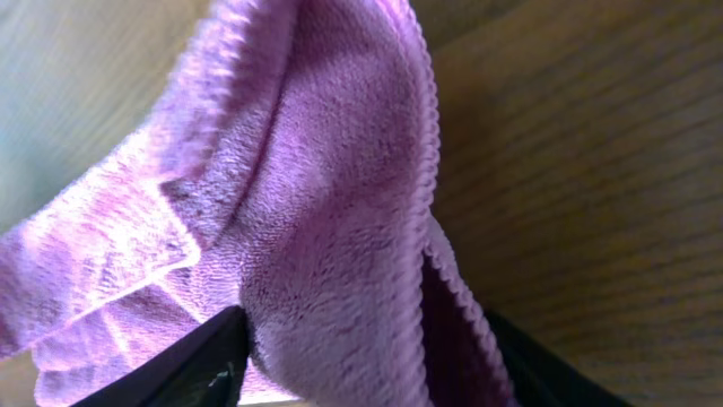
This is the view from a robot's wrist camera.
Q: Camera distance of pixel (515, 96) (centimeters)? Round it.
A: ~9 cm
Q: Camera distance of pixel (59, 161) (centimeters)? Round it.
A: ~23 cm
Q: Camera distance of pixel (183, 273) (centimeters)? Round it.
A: ~14 cm
